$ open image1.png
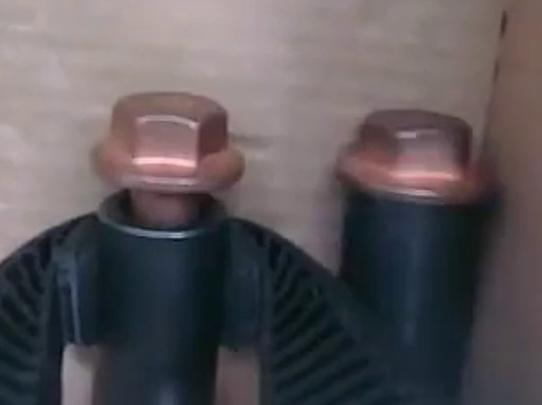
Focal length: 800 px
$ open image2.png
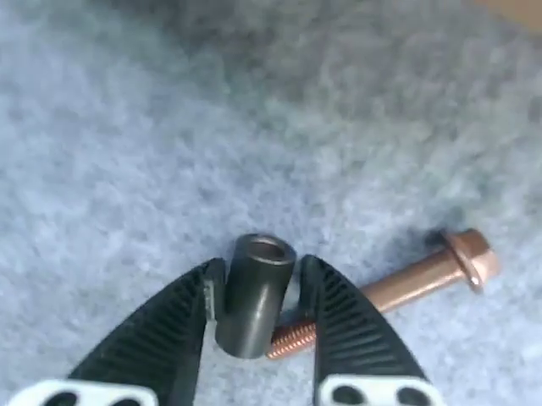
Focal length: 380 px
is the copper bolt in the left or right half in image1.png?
right

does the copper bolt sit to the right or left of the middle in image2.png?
right

